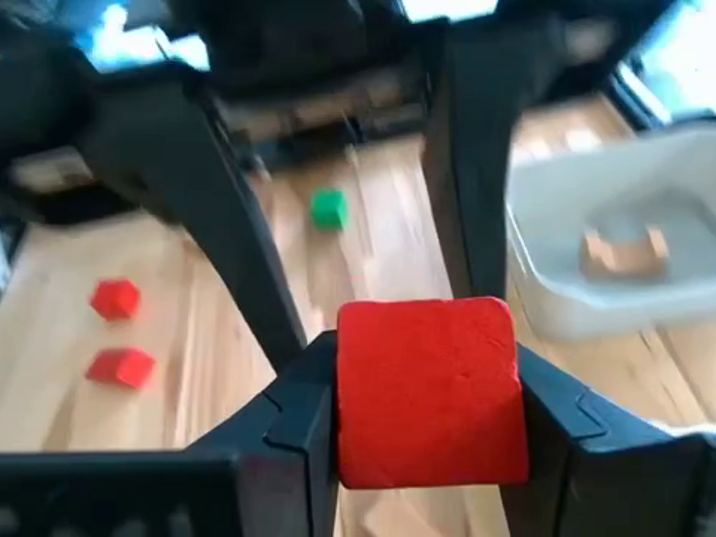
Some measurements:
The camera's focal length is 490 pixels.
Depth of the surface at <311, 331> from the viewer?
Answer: The camera is separated from the surface at <311, 331> by 0.436 m.
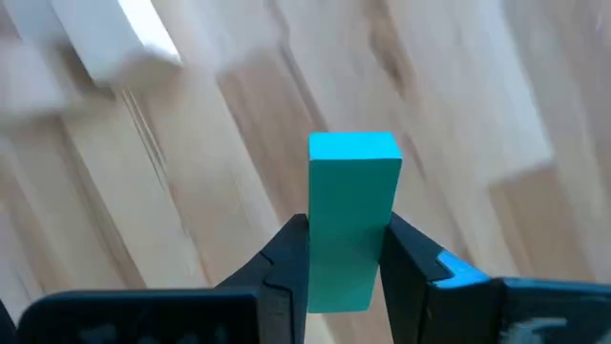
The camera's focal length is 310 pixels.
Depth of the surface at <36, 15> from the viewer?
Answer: The camera is separated from the surface at <36, 15> by 0.160 m.
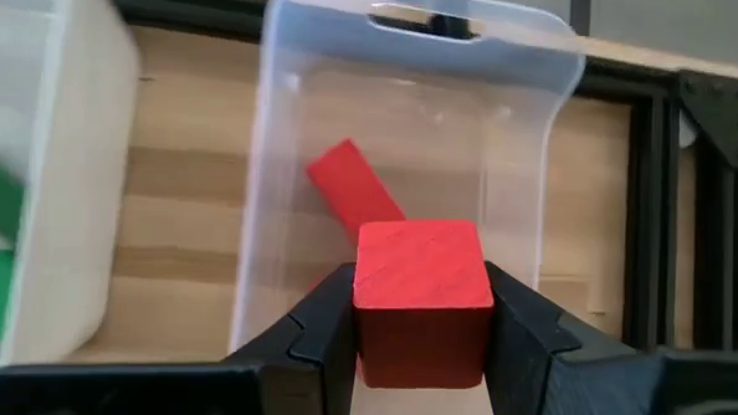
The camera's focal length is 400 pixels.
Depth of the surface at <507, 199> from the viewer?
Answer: The camera is separated from the surface at <507, 199> by 0.260 m.
